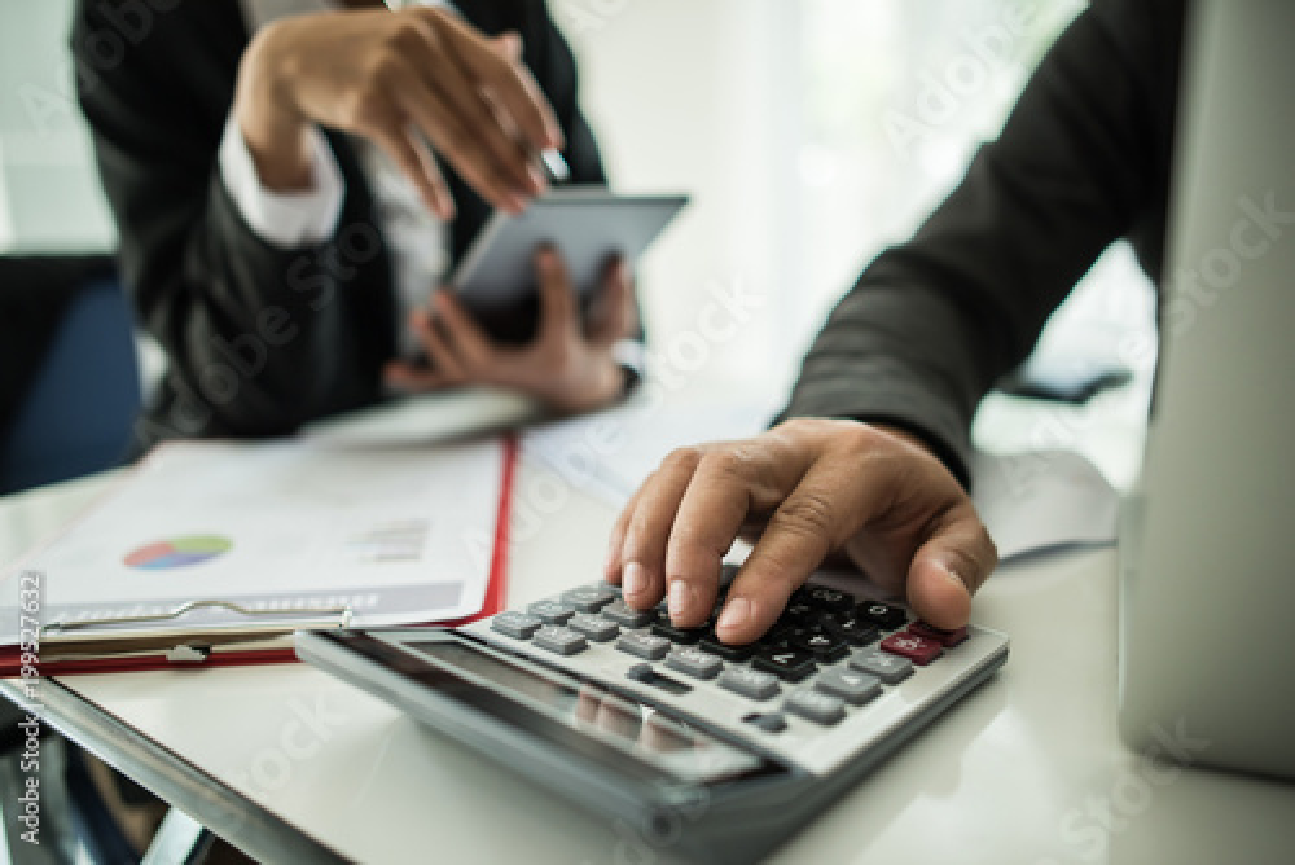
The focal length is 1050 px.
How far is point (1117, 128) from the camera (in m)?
0.577
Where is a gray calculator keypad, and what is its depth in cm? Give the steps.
Pixel: (729, 677)
Opposite edges: (490, 625), (941, 661)
Span in the image = sqrt((941 - 490)^2 + (661 - 625)^2) = 452 px
True span: about 12.9 cm
Distance from the camera = focal length * true span / span in the image = 1050 * 12.9 / 452 = 30.0 cm
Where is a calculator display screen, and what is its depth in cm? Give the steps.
Pixel: (604, 716)
Opposite edges: (405, 643), (770, 770)
Span in the image = sqrt((770 - 405)^2 + (770 - 643)^2) = 386 px
True span: about 9.7 cm
Distance from the camera = focal length * true span / span in the image = 1050 * 9.7 / 386 = 26.4 cm
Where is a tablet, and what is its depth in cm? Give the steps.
Pixel: (568, 234)
Opposite edges: (451, 286), (685, 195)
Span in the image = sqrt((685 - 451)^2 + (286 - 195)^2) = 251 px
True span: about 14.8 cm
Distance from the camera = focal length * true span / span in the image = 1050 * 14.8 / 251 = 61.9 cm
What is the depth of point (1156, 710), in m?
0.281
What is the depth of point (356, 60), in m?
0.523
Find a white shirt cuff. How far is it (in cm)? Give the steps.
Pixel: (283, 205)
Opposite edges: (221, 159), (335, 221)
Span in the image = sqrt((335 - 221)^2 + (221 - 159)^2) = 130 px
True span: about 7.4 cm
Distance from the camera = focal length * true span / span in the image = 1050 * 7.4 / 130 = 59.8 cm
